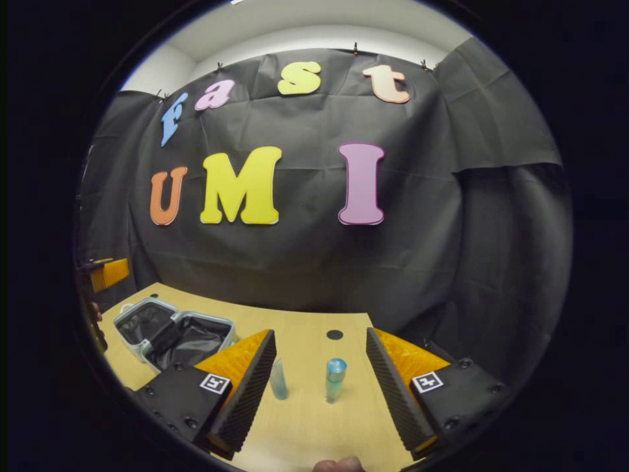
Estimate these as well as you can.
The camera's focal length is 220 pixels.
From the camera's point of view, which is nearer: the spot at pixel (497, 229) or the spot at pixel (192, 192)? spot at pixel (497, 229)
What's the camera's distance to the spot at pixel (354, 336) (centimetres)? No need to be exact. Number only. 67
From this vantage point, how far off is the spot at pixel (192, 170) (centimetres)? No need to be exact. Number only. 82
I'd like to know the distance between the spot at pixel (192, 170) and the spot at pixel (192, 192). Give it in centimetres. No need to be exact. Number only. 12
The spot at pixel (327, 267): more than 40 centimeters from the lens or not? Yes.
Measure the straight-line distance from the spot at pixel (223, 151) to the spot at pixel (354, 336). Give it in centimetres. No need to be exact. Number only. 99
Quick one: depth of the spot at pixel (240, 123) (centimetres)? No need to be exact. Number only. 78
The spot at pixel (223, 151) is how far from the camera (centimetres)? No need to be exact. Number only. 81
